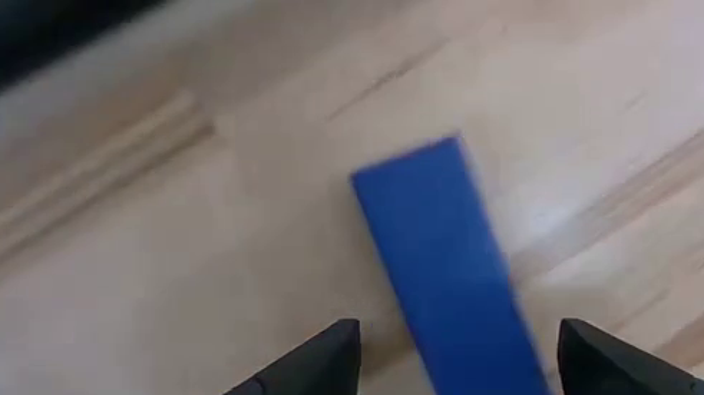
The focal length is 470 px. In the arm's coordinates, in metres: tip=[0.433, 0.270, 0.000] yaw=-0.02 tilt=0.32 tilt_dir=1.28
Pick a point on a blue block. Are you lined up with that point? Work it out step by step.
Blue block: pixel (416, 193)
Going straight down, the gripper lands at: (464, 342)
Offset right in the picture ≈ -0.012 m
Offset up in the picture ≈ 0.033 m
Picture right, in the arm's axes = (cos(yaw), sin(yaw)) = (cos(-0.02), sin(-0.02)) = (1.000, -0.020)
Picture up, in the arm's axes = (-sin(yaw), cos(yaw)) = (0.020, 1.000)
Move = offset right × picture right + offset up × picture up = -0.012 × (1.000, -0.020) + 0.033 × (0.020, 1.000) = (-0.011, 0.033) m
New position = tip + move = (0.433, 0.270) + (-0.011, 0.033) = (0.422, 0.303) m
Length of the move = √((-0.011)² + 0.033²) = 0.035 m
Lined up (within 0.02 m)? 0.035 ≥ 0.02, so no
